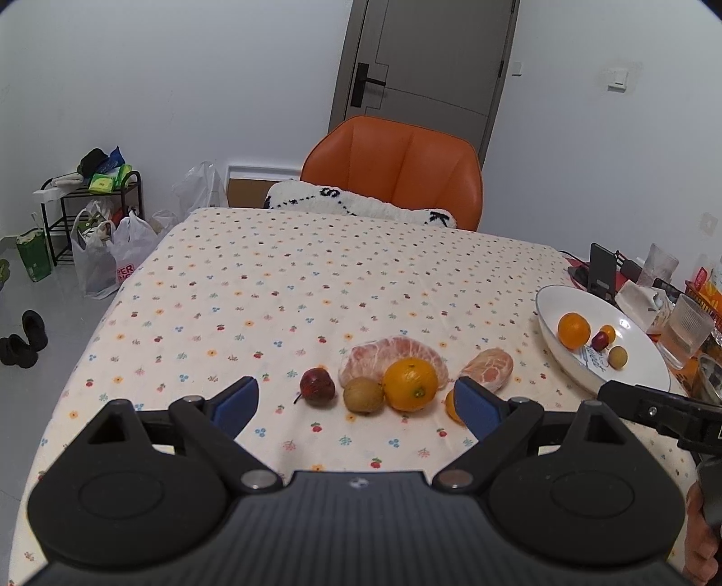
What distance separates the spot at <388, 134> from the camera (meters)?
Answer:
Roughly 0.837 meters.
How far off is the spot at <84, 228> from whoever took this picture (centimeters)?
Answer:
Roughly 120.0 centimeters.
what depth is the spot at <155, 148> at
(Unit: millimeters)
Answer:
Roughly 1395 millimeters.
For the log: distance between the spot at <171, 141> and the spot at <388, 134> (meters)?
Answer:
Roughly 1.245 meters.
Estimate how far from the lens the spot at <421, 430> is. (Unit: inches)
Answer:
Roughly 8.9 inches.
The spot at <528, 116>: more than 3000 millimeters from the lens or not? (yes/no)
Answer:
No.
